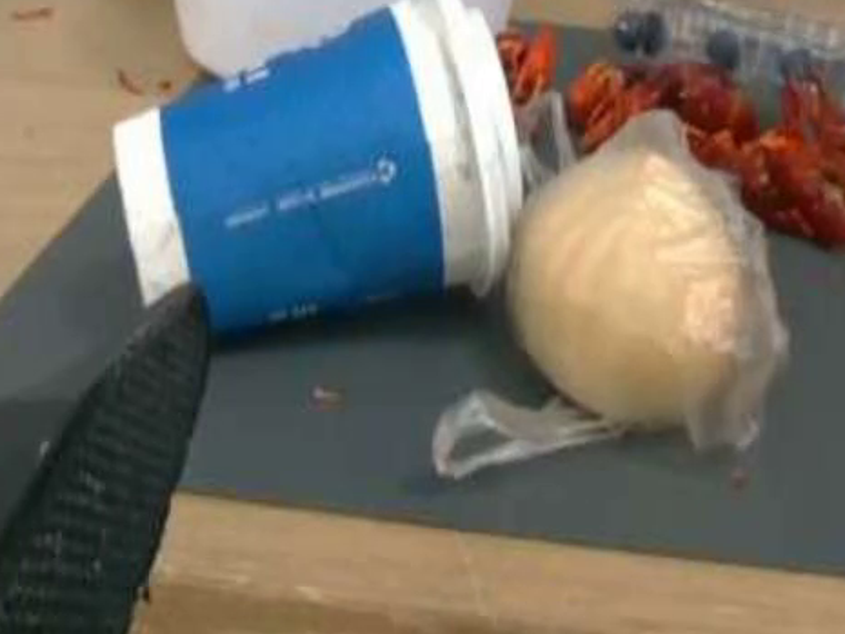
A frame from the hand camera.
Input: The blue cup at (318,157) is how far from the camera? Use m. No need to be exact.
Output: ~0.28 metres.
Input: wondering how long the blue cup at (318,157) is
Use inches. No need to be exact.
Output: ~5 inches.
